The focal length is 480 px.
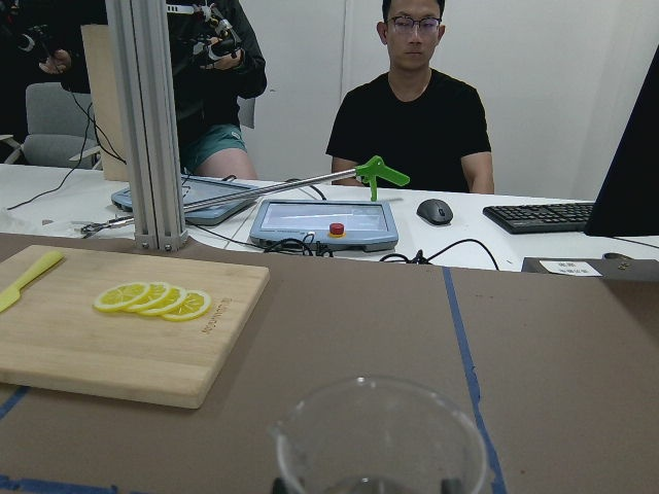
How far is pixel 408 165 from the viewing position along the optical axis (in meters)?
1.525

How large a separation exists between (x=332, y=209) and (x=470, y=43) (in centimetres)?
166.4

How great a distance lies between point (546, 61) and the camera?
2313mm

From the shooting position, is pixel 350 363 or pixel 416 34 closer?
pixel 350 363

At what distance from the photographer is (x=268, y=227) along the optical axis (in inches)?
38.34

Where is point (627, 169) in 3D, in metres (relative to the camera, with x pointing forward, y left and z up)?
(0.647, -0.404, 0.104)

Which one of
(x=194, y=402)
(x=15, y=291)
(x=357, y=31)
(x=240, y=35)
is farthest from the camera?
(x=357, y=31)

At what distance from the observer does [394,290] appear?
1.967 feet

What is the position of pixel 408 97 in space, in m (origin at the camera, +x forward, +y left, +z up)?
(1.495, -0.243, 0.466)

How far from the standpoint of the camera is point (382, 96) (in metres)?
1.519

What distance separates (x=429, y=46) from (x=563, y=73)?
1289mm

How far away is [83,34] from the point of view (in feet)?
3.856

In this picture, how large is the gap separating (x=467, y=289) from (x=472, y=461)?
292 millimetres

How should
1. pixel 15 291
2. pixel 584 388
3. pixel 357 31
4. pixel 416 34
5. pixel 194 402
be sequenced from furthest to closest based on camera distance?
pixel 357 31, pixel 416 34, pixel 15 291, pixel 584 388, pixel 194 402

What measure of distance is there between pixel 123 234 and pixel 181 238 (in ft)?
1.223

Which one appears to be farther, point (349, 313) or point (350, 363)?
point (349, 313)

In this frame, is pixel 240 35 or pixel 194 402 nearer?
pixel 194 402

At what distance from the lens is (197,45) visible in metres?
1.283

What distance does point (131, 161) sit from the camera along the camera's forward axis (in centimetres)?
61.8

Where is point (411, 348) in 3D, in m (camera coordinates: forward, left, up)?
(0.491, -0.083, -0.106)

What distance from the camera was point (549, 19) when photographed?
224.1 centimetres

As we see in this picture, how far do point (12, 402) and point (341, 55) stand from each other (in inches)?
88.91

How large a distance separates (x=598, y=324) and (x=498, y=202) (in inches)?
29.87
